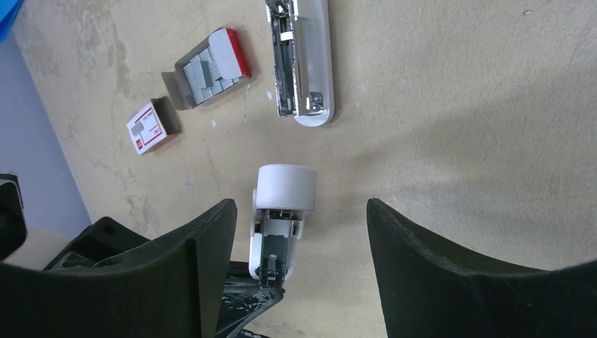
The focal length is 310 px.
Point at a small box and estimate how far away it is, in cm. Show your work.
Position in the image: (154, 126)
Opposite edges: (143, 108), (162, 143)
Apparent size = sqrt((162 - 143)**2 + (143 - 108)**2) = 40 px
Actual size ~ 4.0 cm
Depth = focal length * actual size / apparent size = 310 * 4.0 / 40 = 31.0 cm
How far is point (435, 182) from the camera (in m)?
0.173
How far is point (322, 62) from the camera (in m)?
0.180
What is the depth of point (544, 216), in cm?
14.8
